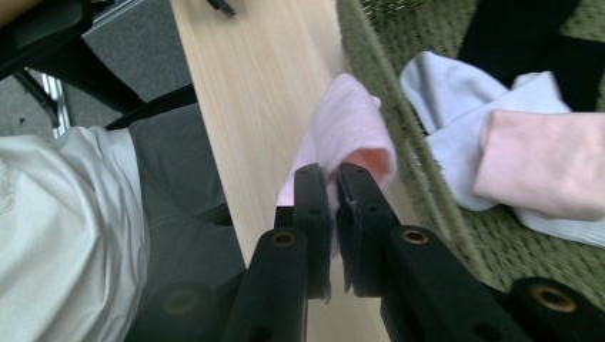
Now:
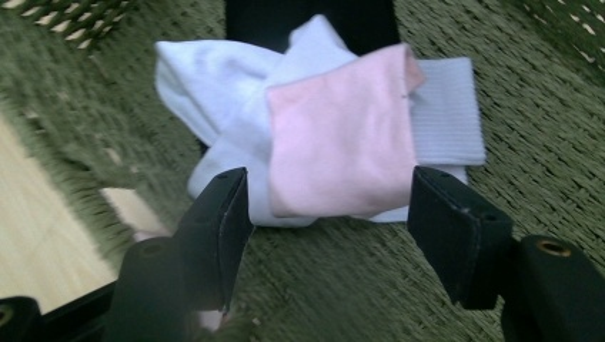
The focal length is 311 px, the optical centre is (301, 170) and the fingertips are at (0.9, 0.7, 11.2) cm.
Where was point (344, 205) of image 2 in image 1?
[538, 203]
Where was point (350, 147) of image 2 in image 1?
[557, 168]
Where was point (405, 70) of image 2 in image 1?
out of view
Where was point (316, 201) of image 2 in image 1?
[517, 194]
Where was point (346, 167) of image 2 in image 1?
[553, 180]
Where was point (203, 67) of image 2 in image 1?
[448, 78]
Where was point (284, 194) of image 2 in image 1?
[492, 182]
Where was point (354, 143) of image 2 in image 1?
[563, 166]
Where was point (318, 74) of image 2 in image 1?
[538, 113]
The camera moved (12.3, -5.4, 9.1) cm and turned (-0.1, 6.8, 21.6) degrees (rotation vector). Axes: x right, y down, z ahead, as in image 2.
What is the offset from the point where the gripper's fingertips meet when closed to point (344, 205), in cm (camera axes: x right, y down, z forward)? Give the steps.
Same point in image 1: (538, 203)
Lens distortion: small
Without the rotation = (538, 203) rotated by (0.1, -6.8, -21.6) degrees = (481, 124)
Disparity in x = 481 - 344 = 137 px
Pixels from centre = 481 - 301 = 180 px
Depth = (focal length * move right - pixels from centre * move ahead) / disparity = (311 * 12.3 - 180 * 9.1) / 137 = (3825.3 - 1638) / 137 = 2187.3 / 137 = 16.0 cm
Right of the camera = (x - centre x) * depth / focal length = (344 - 301) * 16.0 / 311 = 2.2 cm
Down from the camera = (y - centre y) * depth / focal length = (205 - 170) * 16.0 / 311 = 1.8 cm
From the fingertips = (right, down, depth) - fingertips = (2.2, 1.8, 16.0) - (0.9, 0.7, 11.2) = (1.3, 1.1, 4.8) cm
Between the fingers? no
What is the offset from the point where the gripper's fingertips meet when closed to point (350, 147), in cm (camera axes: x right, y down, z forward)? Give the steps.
Same point in image 1: (557, 168)
Lens distortion: small
Without the rotation = (557, 168) rotated by (0.1, -6.8, -21.6) degrees = (484, 88)
Disparity in x = 484 - 350 = 134 px
Pixels from centre = 484 - 301 = 183 px
Depth = (focal length * move right - pixels from centre * move ahead) / disparity = (311 * 12.3 - 183 * 9.1) / 134 = (3825.3 - 1665.3) / 134 = 2160 / 134 = 16.1 cm
Right of the camera = (x - centre x) * depth / focal length = (350 - 301) * 16.1 / 311 = 2.5 cm
Down from the camera = (y - centre y) * depth / focal length = (147 - 170) * 16.1 / 311 = -1.2 cm
From the fingertips = (right, down, depth) - fingertips = (2.5, -1.2, 16.1) - (0.9, 0.7, 11.2) = (1.6, -1.9, 4.9) cm
Between the fingers? no
